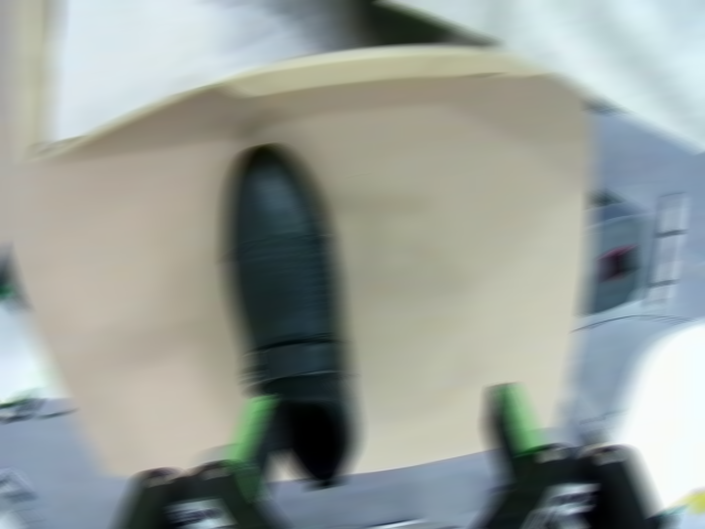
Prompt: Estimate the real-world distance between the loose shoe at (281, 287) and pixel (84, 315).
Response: ~0.232 m.

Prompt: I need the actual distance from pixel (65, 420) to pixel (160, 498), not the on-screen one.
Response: ~2.010 m.

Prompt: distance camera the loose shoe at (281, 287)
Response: ~0.275 m.

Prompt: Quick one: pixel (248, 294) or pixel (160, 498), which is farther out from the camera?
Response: Pixel (248, 294).

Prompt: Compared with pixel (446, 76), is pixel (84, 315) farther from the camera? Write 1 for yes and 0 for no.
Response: 1

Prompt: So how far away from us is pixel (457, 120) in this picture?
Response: ~0.297 m.

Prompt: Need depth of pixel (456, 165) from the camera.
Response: ~0.311 m.

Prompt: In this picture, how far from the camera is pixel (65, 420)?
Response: ~1.466 m.

